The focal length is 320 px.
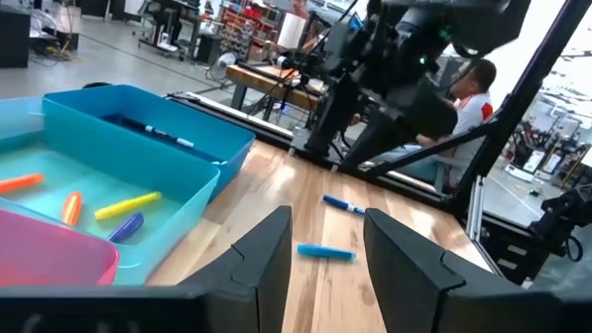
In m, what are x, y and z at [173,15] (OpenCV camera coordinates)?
(-1.758, -2.164, 4.632)

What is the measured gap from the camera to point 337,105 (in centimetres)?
67.2

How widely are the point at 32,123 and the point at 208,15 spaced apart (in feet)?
14.841

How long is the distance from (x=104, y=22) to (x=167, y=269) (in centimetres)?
644.1

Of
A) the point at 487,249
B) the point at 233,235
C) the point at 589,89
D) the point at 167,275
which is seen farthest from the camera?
the point at 589,89

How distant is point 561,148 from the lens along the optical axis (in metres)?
3.744

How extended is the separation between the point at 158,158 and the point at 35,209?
132 mm

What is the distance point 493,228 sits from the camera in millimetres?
754

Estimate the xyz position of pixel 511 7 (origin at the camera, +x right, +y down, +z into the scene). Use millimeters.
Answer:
(170, -126, 248)

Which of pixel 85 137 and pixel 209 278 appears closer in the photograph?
pixel 209 278

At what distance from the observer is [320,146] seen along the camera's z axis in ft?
2.471

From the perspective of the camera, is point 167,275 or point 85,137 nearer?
point 167,275

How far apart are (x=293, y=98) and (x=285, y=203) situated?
119.1 centimetres

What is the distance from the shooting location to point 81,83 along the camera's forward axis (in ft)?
9.238

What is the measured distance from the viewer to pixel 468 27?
254mm

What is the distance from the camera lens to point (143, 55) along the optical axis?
4.448 meters

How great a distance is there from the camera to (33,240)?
0.790 ft

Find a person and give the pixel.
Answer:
[470, 91]
